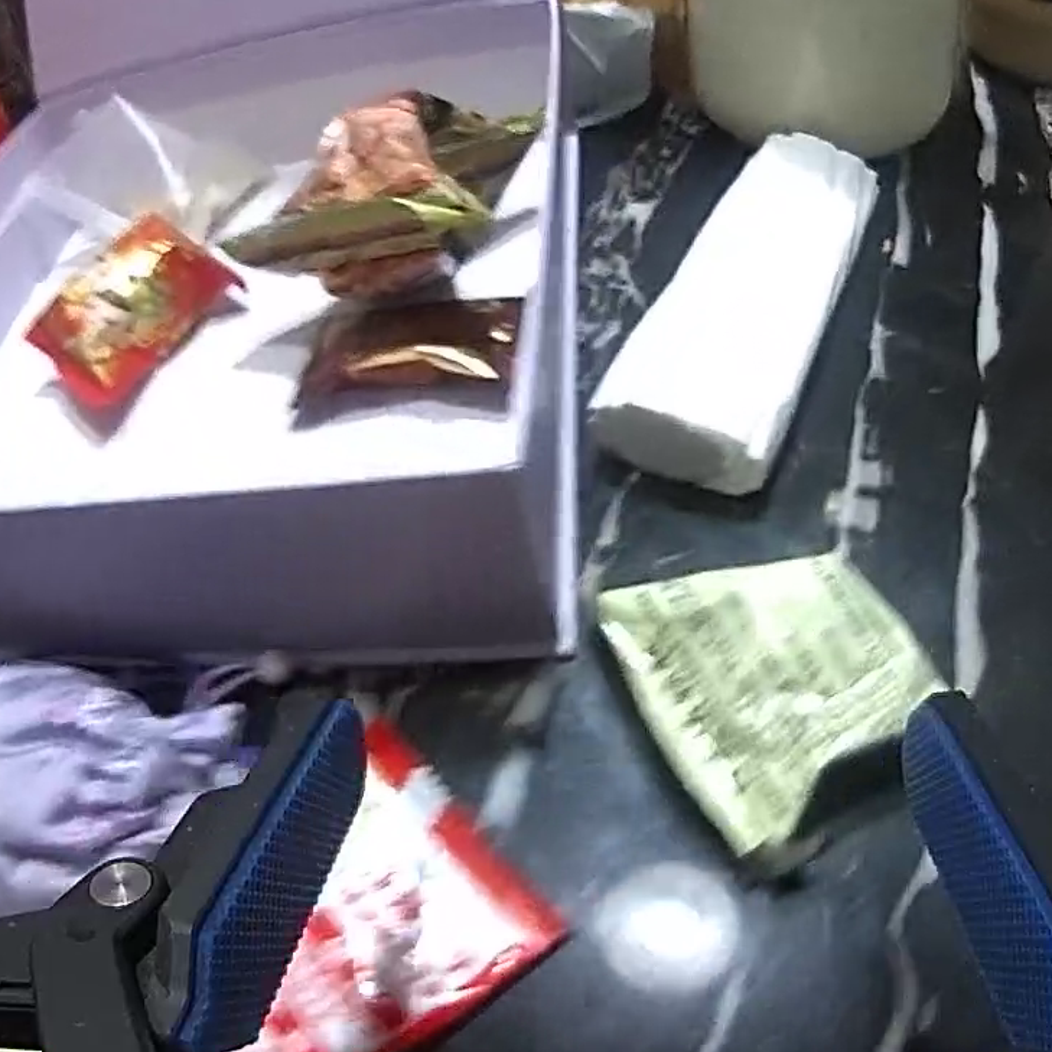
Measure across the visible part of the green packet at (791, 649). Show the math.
Real span ~ 4.8 cm
Opposite edges: (660, 747), (873, 589)
Span in pixels = sqrt((873 - 660)**2 + (747 - 589)**2) = 265 px
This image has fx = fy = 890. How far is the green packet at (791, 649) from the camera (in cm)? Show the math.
Distance from the camera = focal length * real span / span in pixels = 890 * 4.8 / 265 = 16.1 cm
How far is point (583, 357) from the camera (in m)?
0.24
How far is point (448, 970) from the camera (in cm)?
13.4
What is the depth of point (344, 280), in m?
0.23
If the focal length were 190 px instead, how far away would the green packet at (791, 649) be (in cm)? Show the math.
Distance from the camera = focal length * real span / span in pixels = 190 * 4.8 / 265 = 3.4 cm
